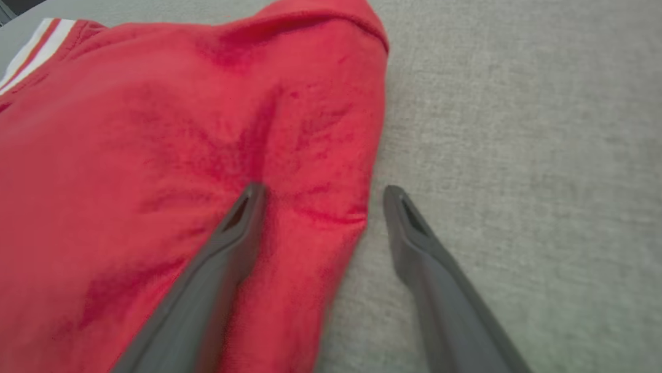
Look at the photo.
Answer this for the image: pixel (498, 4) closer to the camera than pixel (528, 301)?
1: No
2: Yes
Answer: 1
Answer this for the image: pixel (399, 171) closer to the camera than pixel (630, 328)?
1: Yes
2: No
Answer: 2
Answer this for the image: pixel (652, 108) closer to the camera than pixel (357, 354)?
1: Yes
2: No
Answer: 2
